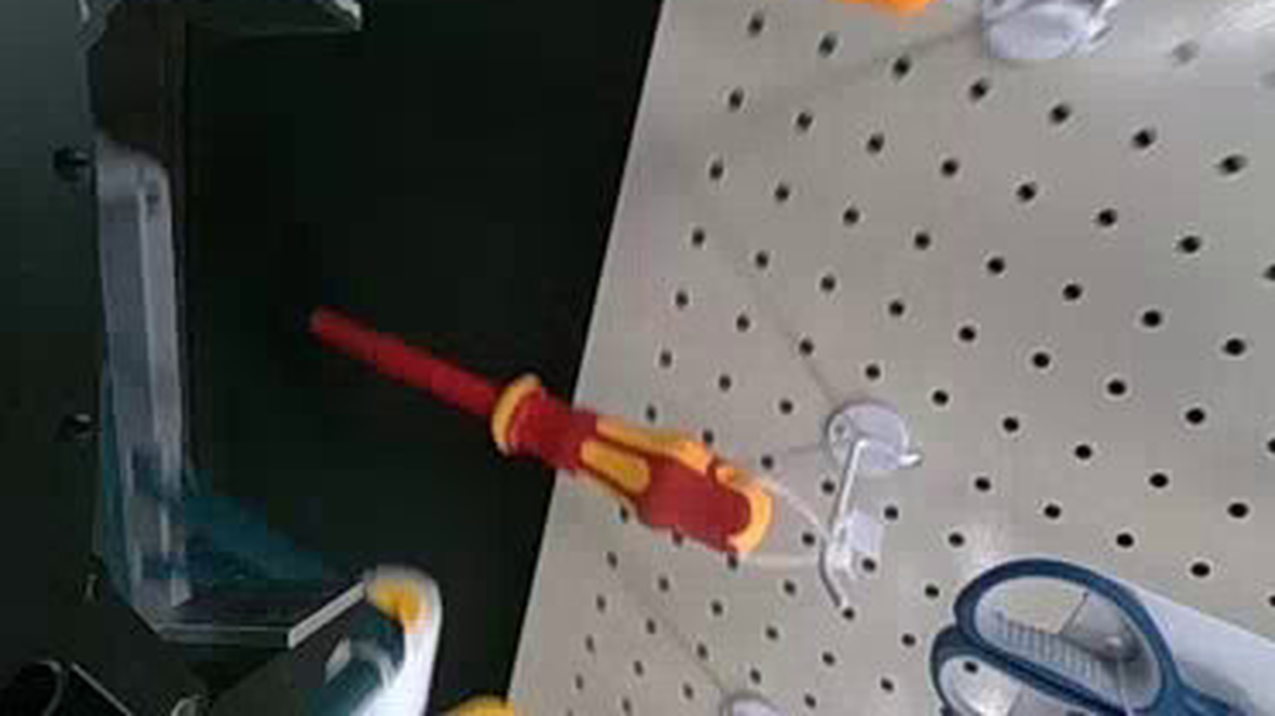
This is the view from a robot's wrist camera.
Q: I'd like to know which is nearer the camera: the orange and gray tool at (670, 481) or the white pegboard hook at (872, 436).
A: the orange and gray tool
